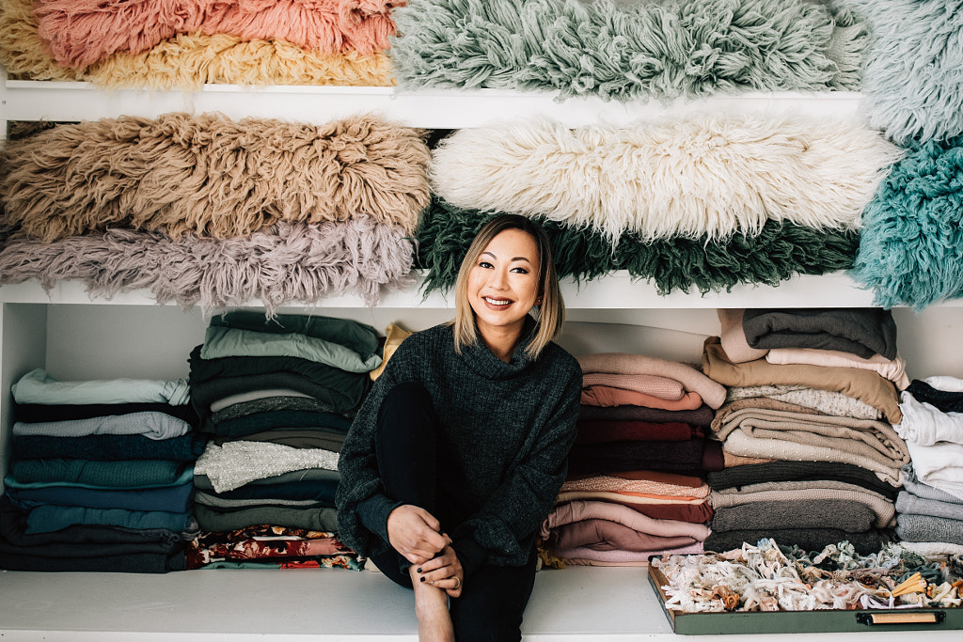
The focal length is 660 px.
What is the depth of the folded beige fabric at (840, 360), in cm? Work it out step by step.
Edge pixels: (768, 352), (910, 382)
Physical span ≈ 31.3 cm
Span in pixels = √((910 - 768)² + (382 - 352)²) = 145 px
Distance from the camera = focal length × physical span / span in pixels = 660 × 31.3 / 145 = 142.5 cm
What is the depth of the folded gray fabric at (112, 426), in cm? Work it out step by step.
Edge pixels: (13, 426), (189, 425)
Physical span ≈ 37.7 cm
Span in pixels = √((189 - 13)² + (426 - 425)²) = 176 px
Distance from the camera = focal length × physical span / span in pixels = 660 × 37.7 / 176 = 141.4 cm
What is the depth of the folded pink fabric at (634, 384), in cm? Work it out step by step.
Edge pixels: (582, 376), (684, 390)
Physical span ≈ 22.7 cm
Span in pixels = √((684 - 582)² + (390 - 376)²) = 103 px
Distance from the camera = focal length × physical span / span in pixels = 660 × 22.7 / 103 = 145.5 cm
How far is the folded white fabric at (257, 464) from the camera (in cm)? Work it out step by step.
Edge pixels: (194, 468), (339, 458)
Physical span ≈ 31.2 cm
Span in pixels = √((339 - 194)² + (468 - 458)²) = 145 px
Distance from the camera = focal length × physical span / span in pixels = 660 × 31.2 / 145 = 142.0 cm
